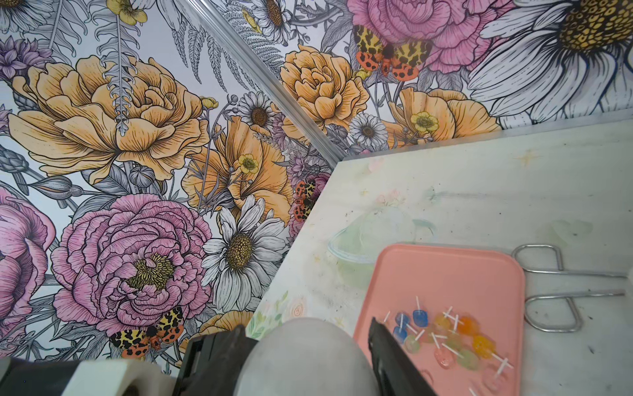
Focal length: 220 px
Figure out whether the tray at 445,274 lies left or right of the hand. right
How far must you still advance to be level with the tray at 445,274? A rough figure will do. 22 centimeters
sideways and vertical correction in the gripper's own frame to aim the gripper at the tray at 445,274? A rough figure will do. right: 22 centimeters, down: 16 centimeters
